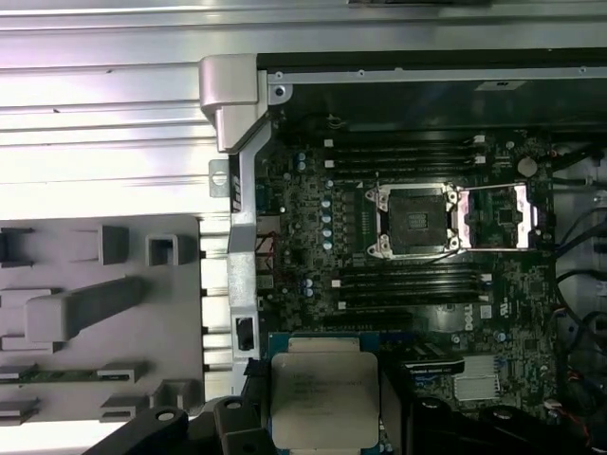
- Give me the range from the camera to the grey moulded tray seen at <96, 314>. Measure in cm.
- ~29.5 cm
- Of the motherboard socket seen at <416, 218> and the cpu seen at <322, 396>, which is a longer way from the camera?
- the motherboard socket
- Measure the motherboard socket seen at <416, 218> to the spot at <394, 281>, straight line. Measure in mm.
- ~67 mm
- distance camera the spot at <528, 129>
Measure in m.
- ~0.381 m
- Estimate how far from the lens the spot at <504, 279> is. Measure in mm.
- ~381 mm
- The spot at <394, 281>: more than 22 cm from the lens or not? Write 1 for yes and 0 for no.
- 1
